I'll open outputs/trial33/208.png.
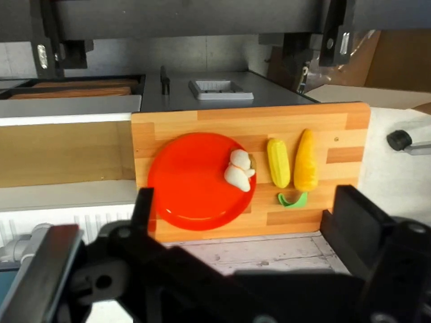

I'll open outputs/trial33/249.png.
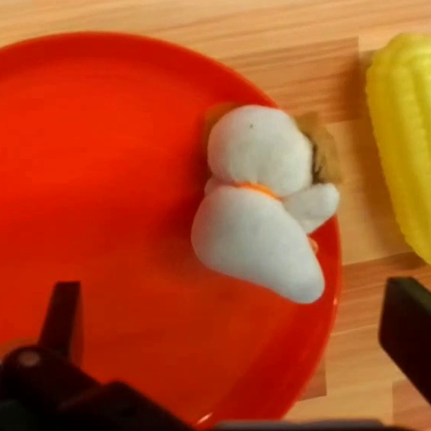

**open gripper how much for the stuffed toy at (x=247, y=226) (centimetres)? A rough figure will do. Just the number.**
5

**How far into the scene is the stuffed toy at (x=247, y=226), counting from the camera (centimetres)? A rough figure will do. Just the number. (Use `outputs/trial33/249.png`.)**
19

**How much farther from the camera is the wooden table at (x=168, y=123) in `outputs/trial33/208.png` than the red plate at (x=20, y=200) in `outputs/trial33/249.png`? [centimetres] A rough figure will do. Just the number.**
32

